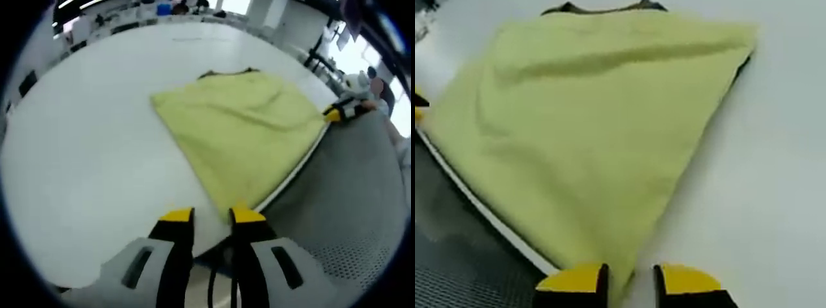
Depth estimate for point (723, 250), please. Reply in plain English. Looking through the camera, point (723, 250) is about 0.116 m away.
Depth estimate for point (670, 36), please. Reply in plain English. Looking through the camera, point (670, 36) is about 0.194 m away.
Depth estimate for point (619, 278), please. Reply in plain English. Looking through the camera, point (619, 278) is about 0.123 m away.
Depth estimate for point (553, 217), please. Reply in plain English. Looking through the camera, point (553, 217) is about 0.155 m away.
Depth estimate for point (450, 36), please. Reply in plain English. Looking through the camera, point (450, 36) is about 0.555 m away.
